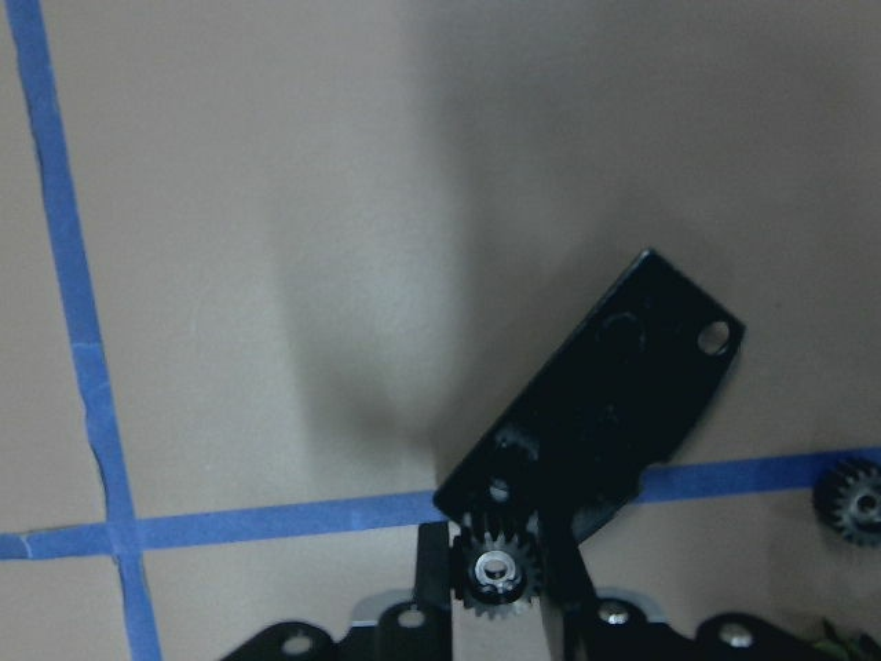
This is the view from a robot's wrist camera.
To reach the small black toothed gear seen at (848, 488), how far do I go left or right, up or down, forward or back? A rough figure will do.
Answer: 0.10 metres to the right, 0.01 metres up, 0.01 metres forward
